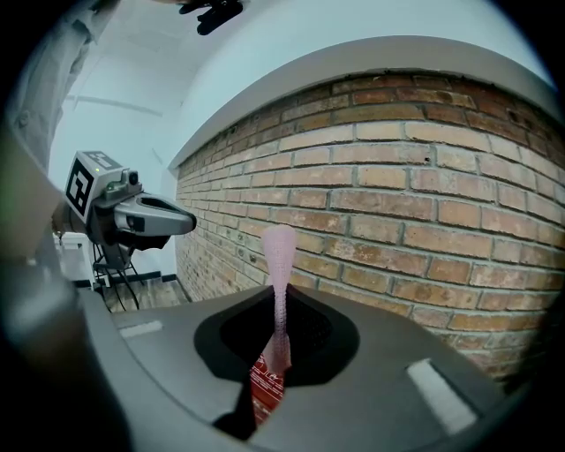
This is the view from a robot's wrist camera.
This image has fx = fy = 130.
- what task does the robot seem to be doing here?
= Handling a small item over a table
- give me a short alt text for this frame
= Wrist camera view of a grey table by a brick wall
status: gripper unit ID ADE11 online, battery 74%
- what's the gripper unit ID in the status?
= The gripper unit ID is ADE11.
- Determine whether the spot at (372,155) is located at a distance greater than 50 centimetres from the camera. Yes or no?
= No.
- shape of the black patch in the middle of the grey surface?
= Roughly oval
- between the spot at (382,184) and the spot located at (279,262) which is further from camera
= spot at (382,184)
